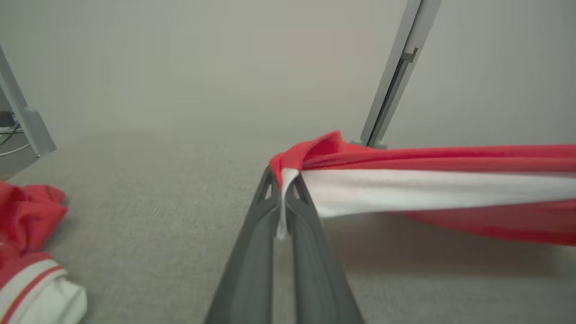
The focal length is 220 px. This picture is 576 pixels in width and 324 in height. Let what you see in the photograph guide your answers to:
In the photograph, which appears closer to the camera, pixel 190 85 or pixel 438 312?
pixel 438 312

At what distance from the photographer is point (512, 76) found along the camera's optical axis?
0.539 metres

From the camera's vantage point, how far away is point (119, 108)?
60.9 cm

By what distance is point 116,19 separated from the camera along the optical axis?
482mm

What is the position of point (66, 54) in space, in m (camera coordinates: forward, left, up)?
(0.528, 0.561, 0.258)

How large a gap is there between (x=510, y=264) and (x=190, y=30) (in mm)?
657

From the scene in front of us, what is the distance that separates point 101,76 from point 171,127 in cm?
21.2

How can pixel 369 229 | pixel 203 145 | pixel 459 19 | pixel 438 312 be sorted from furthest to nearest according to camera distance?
pixel 459 19, pixel 203 145, pixel 369 229, pixel 438 312

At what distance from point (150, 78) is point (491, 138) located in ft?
3.190

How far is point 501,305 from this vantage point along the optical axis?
170mm

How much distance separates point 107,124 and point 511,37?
1096 millimetres

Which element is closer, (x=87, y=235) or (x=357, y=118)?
(x=87, y=235)

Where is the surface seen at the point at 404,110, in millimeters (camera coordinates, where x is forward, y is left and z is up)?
(604, -322, 127)

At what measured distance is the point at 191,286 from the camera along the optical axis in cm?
16.2

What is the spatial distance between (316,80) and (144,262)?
509 millimetres

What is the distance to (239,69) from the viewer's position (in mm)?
544

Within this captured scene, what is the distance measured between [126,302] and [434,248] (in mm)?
262

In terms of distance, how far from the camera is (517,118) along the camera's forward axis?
59.8 centimetres

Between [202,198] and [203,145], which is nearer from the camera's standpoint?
[202,198]

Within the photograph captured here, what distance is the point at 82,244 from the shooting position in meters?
0.179

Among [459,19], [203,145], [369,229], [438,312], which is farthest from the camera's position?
[459,19]

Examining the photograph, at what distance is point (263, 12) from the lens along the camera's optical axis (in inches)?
18.68

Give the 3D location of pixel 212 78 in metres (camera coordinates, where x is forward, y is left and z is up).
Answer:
(0.557, 0.191, 0.197)
